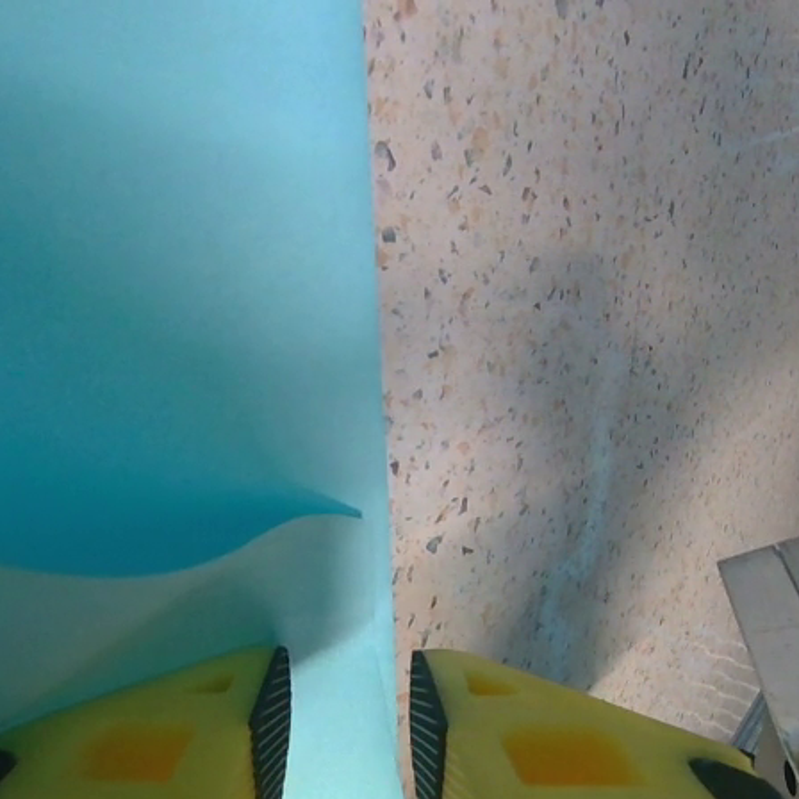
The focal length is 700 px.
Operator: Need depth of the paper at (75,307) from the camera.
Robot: 67 mm
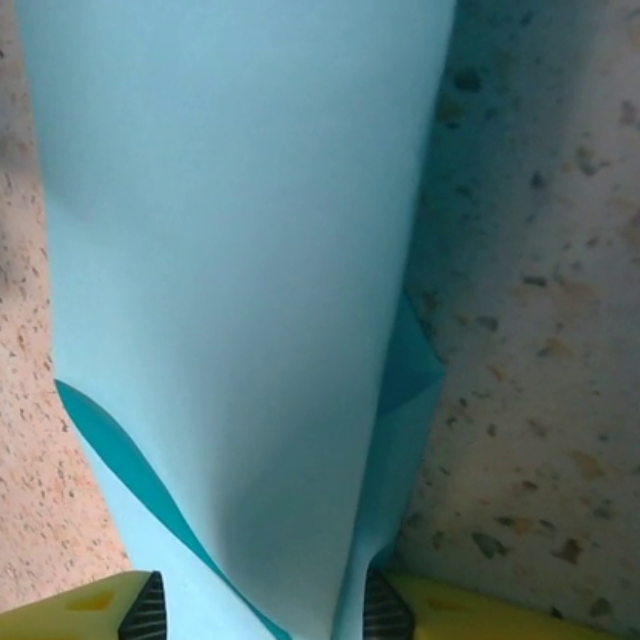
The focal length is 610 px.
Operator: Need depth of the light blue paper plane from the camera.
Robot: 83 mm
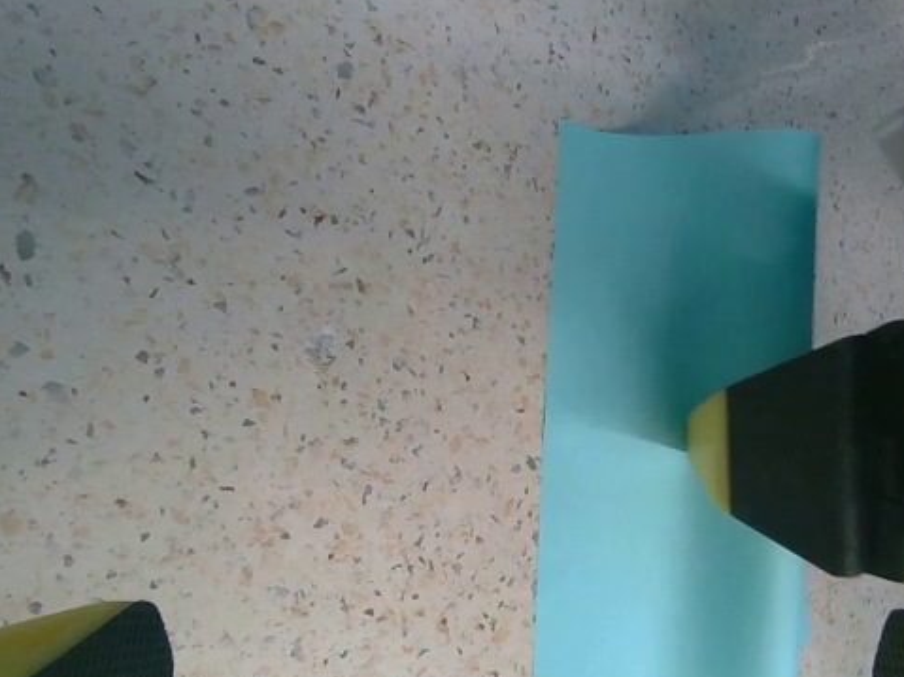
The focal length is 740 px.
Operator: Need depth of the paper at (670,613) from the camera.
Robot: 253 mm
